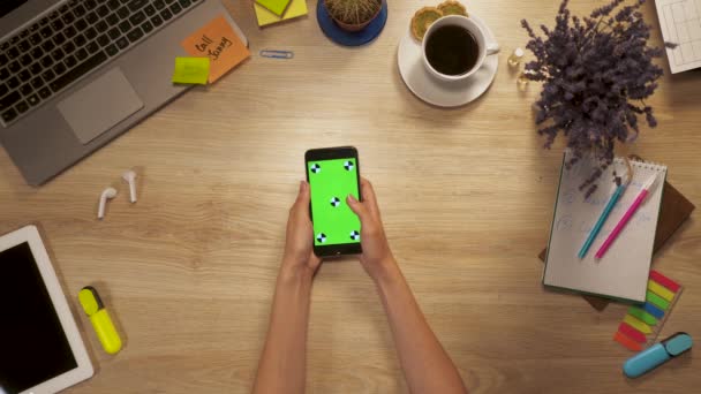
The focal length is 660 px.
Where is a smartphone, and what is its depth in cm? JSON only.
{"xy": [332, 199], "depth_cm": 91.6}
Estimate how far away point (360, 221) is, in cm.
89.7
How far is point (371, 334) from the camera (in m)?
0.916
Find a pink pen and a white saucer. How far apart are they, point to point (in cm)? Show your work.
Pink pen: at (626, 217), depth ≈ 90.3 cm
White saucer: at (437, 85), depth ≈ 90.9 cm
Offset in the image plane ≈ 31.4 cm
Depth offset = 90.9 − 90.3 = 0.6 cm
Straight-line distance = √(offset in the image plane² + depth offset²) = √(31.4² + 0.6²) = 31.4 cm
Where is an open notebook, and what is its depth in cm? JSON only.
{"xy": [581, 220], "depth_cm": 91.1}
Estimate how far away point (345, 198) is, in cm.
91.4
